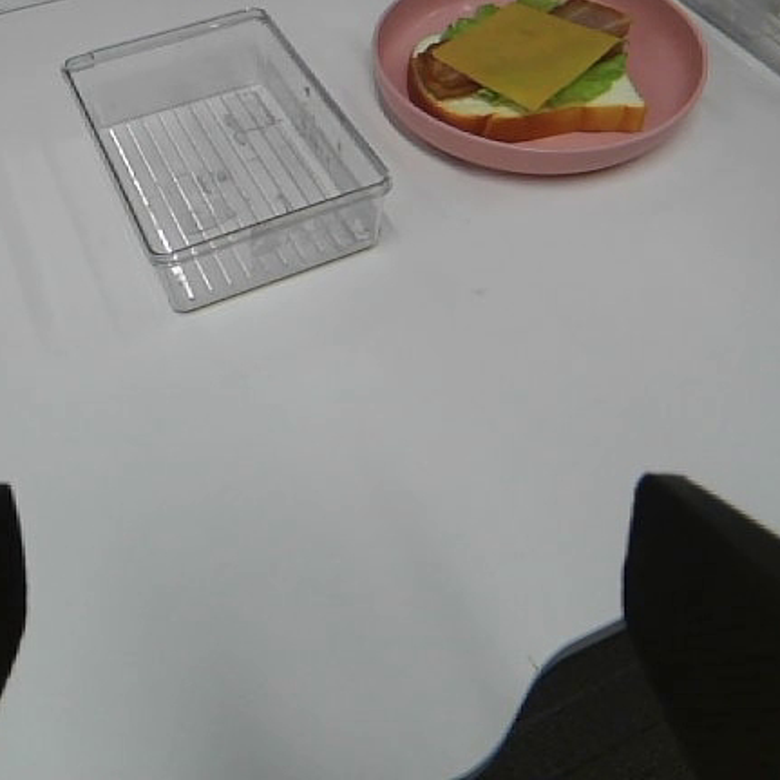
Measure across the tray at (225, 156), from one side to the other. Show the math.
Actual span ≈ 13.8 cm
Opposite edges: (122, 198), (334, 100)
Span in pixels = √((334 - 122)² + (198 - 100)²) = 234 px
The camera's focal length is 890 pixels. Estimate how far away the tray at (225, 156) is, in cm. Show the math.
Depth = focal length × actual span / span in pixels = 890 × 13.8 / 234 = 52.5 cm
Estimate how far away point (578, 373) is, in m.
0.438
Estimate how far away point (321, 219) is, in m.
0.466
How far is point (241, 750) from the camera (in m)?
0.330
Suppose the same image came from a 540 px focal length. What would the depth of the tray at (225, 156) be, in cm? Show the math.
Depth = focal length × actual span / span in pixels = 540 × 13.8 / 234 = 31.8 cm
